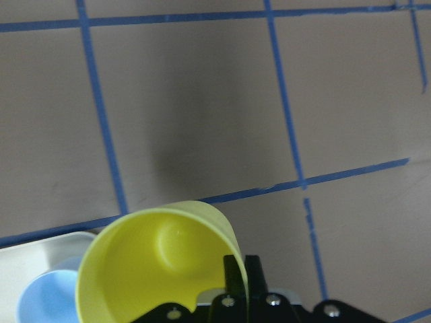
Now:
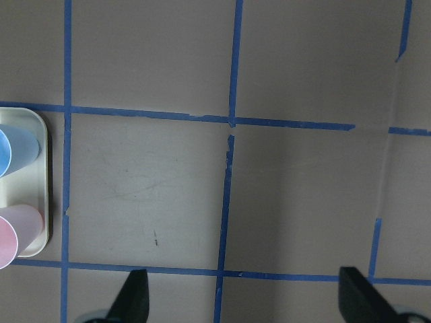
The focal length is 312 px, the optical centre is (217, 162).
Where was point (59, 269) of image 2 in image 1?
out of view
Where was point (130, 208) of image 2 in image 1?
out of view
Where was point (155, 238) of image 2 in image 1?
out of view
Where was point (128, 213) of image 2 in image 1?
out of view
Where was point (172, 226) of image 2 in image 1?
out of view
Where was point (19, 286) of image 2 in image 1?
out of view
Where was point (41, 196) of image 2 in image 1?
out of view
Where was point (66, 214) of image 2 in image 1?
out of view
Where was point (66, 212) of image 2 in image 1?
out of view
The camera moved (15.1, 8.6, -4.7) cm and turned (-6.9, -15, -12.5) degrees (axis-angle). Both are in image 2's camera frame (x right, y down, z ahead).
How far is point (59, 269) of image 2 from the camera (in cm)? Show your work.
Match in image 1: out of view, so can't triangulate
Depth by eye ≈ 48.3 cm
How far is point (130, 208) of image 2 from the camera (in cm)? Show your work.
Match in image 1: out of view, so can't triangulate
Depth by eye ≈ 47.5 cm
